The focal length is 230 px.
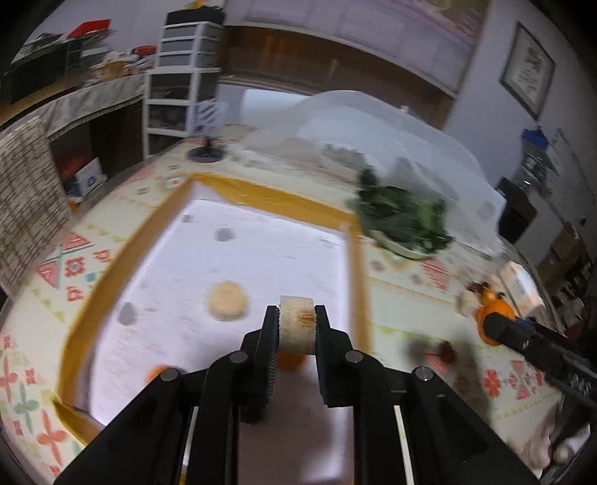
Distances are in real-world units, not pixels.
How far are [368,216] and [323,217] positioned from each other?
8.1 centimetres

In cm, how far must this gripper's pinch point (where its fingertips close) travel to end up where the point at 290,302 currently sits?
1.3

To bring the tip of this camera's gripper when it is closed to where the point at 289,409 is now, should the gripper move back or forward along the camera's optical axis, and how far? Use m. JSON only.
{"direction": "forward", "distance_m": 0.022}

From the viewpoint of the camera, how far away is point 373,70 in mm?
1021

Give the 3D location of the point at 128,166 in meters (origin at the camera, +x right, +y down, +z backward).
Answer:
(-1.193, -0.615, -1.218)

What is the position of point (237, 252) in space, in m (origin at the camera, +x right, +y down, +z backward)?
(-0.066, -0.001, -0.254)

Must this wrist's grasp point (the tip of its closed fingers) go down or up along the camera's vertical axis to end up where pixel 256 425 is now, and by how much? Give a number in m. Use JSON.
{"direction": "down", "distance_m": 0.097}

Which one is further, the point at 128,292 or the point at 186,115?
the point at 186,115

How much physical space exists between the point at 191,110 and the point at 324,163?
1055mm

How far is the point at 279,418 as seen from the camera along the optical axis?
145 millimetres

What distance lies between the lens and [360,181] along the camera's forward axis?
34.1 centimetres

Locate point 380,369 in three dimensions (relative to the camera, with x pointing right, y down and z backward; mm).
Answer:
(30, 41, -70)

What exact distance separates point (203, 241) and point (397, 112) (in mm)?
503

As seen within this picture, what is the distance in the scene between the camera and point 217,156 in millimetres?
409

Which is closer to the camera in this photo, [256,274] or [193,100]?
[256,274]

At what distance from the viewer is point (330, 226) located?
12.29 inches

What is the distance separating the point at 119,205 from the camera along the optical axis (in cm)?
25.6

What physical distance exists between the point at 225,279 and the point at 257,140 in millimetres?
315

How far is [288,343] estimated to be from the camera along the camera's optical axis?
0.349 ft

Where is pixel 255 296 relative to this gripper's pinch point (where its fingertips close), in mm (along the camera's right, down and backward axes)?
(-40, 8, -91)

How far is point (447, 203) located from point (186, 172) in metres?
0.526

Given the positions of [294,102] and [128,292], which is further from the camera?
[294,102]

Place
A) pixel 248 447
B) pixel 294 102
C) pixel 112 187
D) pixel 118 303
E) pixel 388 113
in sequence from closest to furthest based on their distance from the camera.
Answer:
pixel 248 447 → pixel 118 303 → pixel 112 187 → pixel 388 113 → pixel 294 102

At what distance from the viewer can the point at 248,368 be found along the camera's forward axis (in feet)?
0.244

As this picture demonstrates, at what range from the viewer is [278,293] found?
0.759 feet

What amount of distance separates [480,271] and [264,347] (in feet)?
1.747

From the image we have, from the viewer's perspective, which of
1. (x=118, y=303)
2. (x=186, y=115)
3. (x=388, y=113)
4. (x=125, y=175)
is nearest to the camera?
(x=118, y=303)
